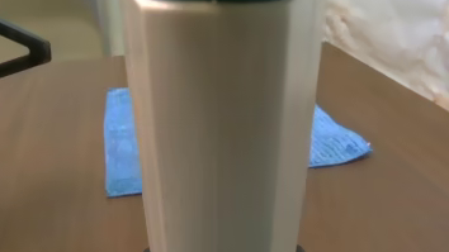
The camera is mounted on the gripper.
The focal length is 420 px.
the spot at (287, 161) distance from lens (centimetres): 5.7
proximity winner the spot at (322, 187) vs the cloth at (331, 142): spot at (322, 187)
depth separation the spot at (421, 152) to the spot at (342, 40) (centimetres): 38.3
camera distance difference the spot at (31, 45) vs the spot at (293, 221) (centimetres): 23.1
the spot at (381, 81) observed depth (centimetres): 73.0
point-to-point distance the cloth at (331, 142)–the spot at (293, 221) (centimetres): 46.4
